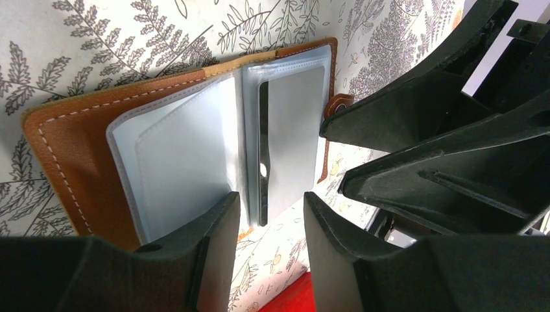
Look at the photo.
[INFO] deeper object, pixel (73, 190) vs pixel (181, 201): Pixel (181, 201)
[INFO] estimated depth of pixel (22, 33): 71 mm
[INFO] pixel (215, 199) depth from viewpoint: 133 mm
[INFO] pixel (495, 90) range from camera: 161 mm
